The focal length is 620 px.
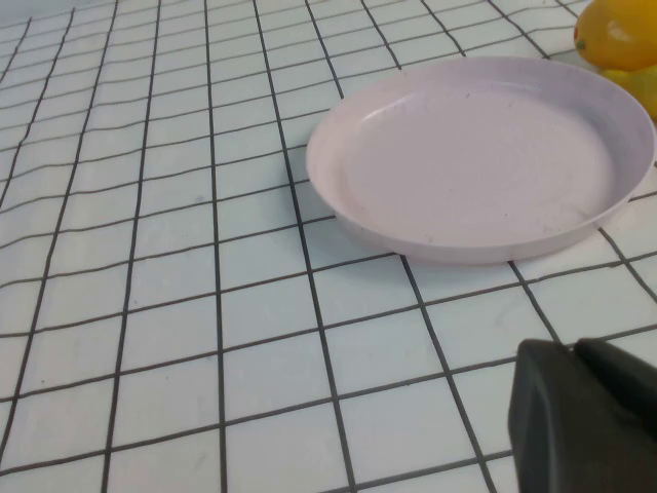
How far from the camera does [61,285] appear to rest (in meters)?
0.366

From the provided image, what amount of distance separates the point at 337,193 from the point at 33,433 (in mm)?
201

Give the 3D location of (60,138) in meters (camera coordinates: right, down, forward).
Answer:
(-0.215, -0.095, 0.509)

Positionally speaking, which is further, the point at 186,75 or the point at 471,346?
the point at 186,75

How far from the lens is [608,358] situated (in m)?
0.100

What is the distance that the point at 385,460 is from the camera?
0.802 feet

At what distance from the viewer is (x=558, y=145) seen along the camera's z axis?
1.186 feet

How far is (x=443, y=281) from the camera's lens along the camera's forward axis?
1.006 feet

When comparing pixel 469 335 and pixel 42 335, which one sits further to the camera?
pixel 42 335

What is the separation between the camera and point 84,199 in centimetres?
43.1

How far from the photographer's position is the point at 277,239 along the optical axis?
14.04 inches

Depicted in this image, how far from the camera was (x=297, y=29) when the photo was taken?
575 mm

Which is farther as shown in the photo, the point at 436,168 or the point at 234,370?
the point at 436,168

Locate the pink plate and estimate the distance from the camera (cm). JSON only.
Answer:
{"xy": [482, 154], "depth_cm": 37.1}

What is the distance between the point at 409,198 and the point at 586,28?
0.579ft

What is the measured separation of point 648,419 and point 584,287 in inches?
8.69

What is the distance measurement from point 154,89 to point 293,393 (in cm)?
36.1

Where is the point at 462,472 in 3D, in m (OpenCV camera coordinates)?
(0.052, 0.082, 0.234)
